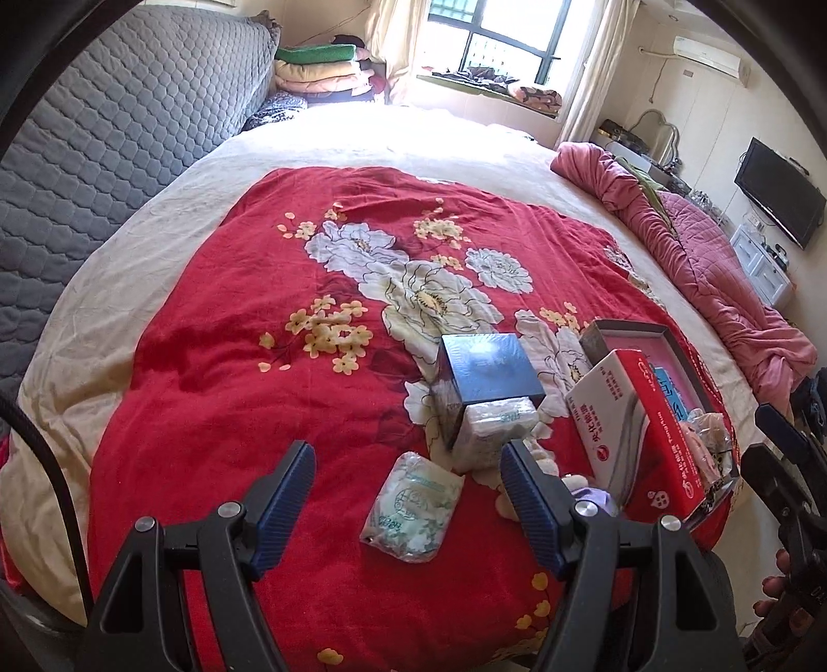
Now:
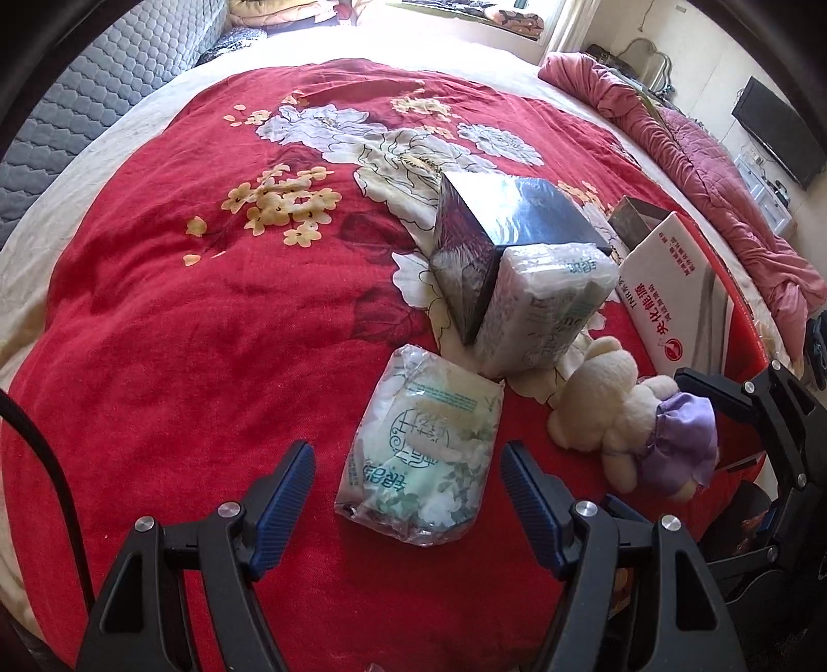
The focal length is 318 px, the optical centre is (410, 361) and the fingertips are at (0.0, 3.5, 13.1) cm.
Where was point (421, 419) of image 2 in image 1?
[412, 494]
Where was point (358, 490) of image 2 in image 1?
[375, 529]
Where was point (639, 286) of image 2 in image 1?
[583, 406]
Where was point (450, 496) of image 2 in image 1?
[425, 536]
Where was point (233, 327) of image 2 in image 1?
[303, 427]
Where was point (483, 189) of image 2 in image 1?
[464, 351]
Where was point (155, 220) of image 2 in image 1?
[233, 327]
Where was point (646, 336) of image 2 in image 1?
[585, 442]
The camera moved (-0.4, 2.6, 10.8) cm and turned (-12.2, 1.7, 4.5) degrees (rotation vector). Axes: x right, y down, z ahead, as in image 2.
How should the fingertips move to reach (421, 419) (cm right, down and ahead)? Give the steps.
In image 1: (412, 494)
Lens distortion: too large to triangulate
Estimated depth ~ 12.7 cm
Right of the camera = (x - centre x) * depth / focal length = (421 - 410) * 12.7 / 318 = 0.4 cm
Down from the camera = (y - centre y) * depth / focal length = (419 - 361) * 12.7 / 318 = 2.3 cm
From the fingertips = (right, down, depth) - fingertips = (0.4, 2.3, 12.7) - (0.0, 3.5, 13.1) = (0.4, -1.2, -0.4) cm
Between the fingers? maybe
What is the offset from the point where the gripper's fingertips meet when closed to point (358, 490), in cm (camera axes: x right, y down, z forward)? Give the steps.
In image 1: (375, 529)
Lens distortion: too large to triangulate
Estimated depth ~ 11.3 cm
Right of the camera ~ -2.0 cm
Down from the camera ~ 4.9 cm
From the fingertips = (right, down, depth) - fingertips = (-2.0, 4.9, 11.3) - (0.0, 3.5, 13.1) = (-2.0, 1.4, -1.8) cm
Between the fingers? yes
